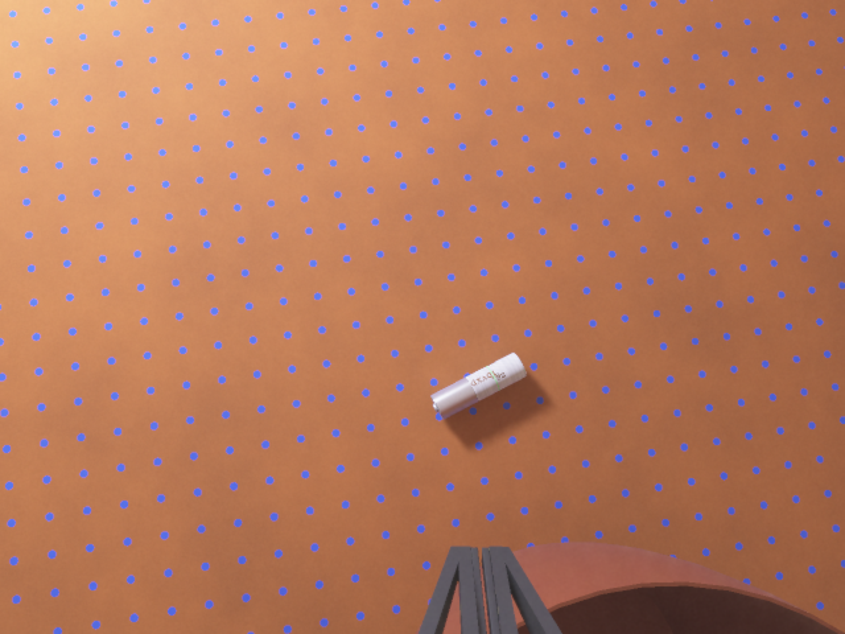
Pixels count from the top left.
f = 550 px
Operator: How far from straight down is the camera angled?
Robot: 8 deg
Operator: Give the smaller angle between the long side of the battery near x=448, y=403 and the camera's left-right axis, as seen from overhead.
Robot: 27 deg
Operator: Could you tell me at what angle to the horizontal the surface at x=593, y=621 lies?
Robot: 0 deg
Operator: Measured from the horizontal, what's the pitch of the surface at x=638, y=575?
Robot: 88 deg
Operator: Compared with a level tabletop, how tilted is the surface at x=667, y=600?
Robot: 70 deg
